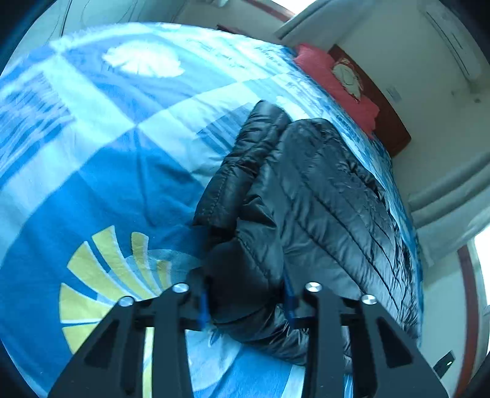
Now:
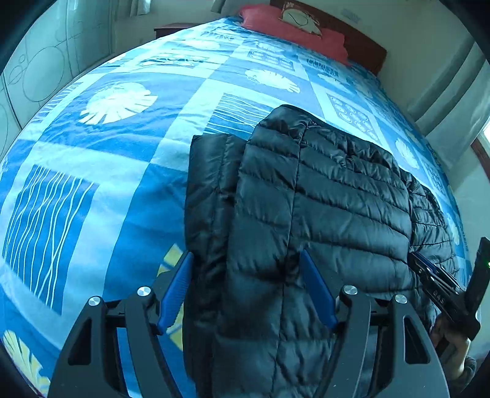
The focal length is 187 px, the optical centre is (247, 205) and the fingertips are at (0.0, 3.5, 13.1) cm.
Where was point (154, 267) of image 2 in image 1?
[77, 241]
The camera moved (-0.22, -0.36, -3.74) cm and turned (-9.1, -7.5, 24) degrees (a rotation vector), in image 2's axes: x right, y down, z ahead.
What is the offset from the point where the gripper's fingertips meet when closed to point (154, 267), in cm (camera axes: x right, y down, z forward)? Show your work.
In image 1: (77, 241)
Lens distortion: too large to triangulate
Estimated depth ≈ 13.0 cm
Right of the camera ≈ -7.4 cm
Down from the camera ≈ 4.9 cm
Offset = (right, down, depth) - fingertips = (-7.4, 4.9, 13.0) - (0.0, 3.5, 13.1) = (-7.4, 1.4, -0.1) cm
Between the fingers? no
